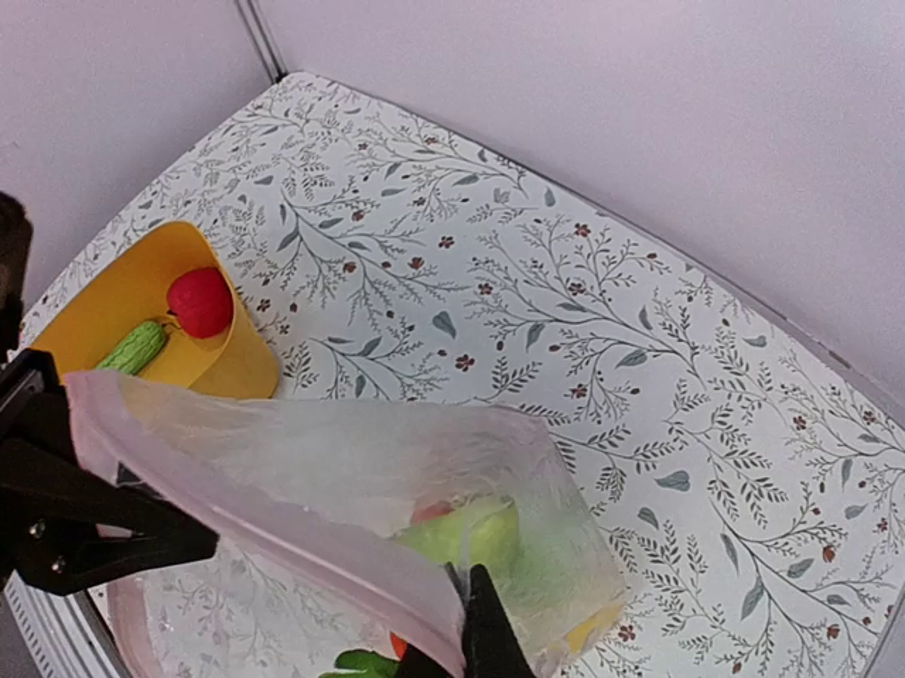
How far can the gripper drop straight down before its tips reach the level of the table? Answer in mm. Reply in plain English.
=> The tips are 298 millimetres up.
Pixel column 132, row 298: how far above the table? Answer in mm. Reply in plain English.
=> Its height is 67 millimetres.
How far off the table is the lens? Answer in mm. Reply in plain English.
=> The camera is at 404 millimetres.
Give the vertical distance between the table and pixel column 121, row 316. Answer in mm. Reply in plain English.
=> It's 59 millimetres up.
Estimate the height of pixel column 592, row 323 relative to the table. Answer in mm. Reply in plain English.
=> Its height is 0 millimetres.
